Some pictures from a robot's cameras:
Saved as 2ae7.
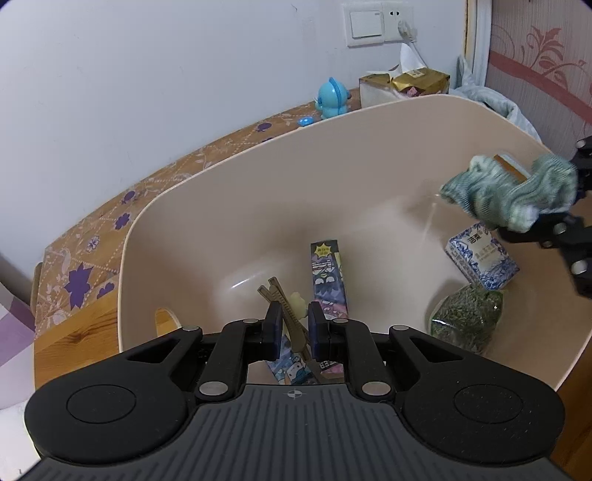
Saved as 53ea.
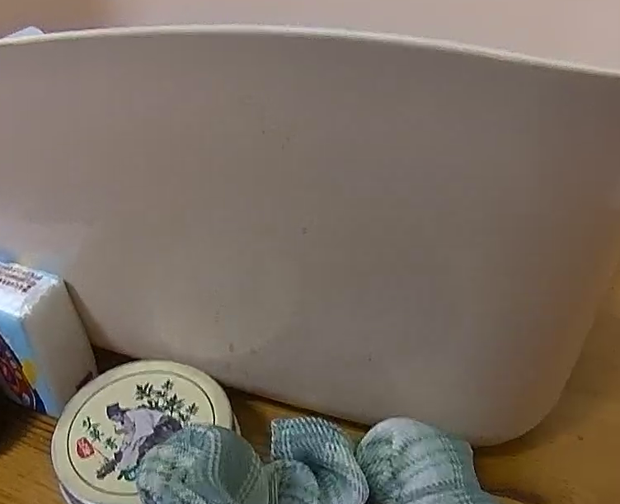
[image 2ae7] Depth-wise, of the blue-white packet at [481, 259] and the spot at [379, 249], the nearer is the blue-white packet at [481, 259].
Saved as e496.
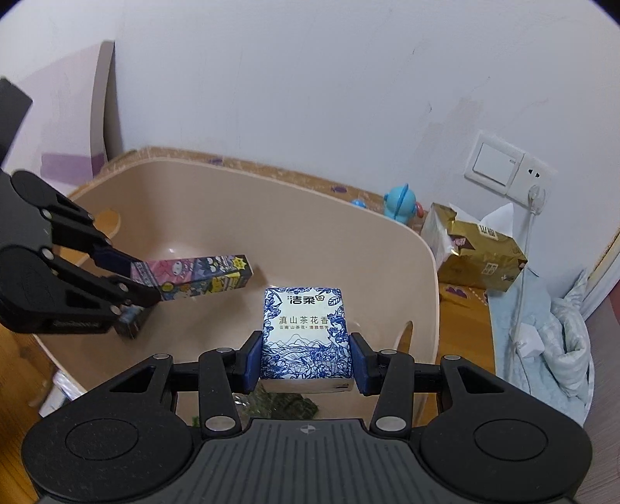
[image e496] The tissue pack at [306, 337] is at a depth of 137 mm.
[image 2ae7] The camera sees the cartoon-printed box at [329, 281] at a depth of 214 mm.
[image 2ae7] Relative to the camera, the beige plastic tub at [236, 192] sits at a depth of 194 mm.
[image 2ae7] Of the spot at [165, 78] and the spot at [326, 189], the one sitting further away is the spot at [165, 78].
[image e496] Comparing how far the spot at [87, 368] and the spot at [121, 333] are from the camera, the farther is the spot at [121, 333].
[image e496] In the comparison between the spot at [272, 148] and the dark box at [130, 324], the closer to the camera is the dark box at [130, 324].
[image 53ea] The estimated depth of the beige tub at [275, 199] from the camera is 131 mm.
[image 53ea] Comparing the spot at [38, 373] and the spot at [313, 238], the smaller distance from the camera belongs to the spot at [313, 238].
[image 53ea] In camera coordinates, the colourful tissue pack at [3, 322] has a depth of 166 mm.
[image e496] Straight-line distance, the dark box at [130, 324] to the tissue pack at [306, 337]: 187 mm.
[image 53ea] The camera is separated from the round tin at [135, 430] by 159 mm.
